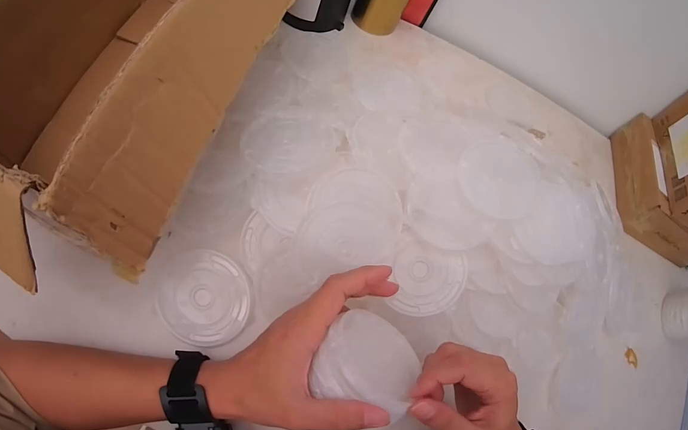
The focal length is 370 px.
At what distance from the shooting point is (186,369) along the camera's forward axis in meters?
0.24

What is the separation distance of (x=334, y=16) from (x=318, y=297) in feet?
1.18

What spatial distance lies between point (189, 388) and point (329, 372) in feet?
0.33

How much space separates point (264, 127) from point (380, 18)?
0.26 m

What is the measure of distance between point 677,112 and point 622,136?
12.0 cm

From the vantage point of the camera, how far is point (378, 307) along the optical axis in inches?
12.88

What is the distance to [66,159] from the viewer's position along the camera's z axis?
0.15 metres

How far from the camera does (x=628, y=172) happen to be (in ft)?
1.58

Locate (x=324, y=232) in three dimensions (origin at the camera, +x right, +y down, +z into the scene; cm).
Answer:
(-1.6, 1.5, 30.1)

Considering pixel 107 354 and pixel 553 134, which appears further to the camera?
pixel 553 134

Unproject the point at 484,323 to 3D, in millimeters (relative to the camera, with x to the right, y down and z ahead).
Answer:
(142, 114, 349)

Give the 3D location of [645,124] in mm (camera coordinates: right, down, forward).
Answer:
(519, -143, 466)

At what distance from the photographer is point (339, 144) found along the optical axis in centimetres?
33.5

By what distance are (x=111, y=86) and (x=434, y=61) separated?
0.43 metres

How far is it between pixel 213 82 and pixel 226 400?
225mm

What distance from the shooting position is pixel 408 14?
0.49 metres

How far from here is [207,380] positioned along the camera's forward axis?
0.24 metres

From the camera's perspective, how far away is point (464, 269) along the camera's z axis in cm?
32.3

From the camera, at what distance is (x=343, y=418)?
0.21 metres
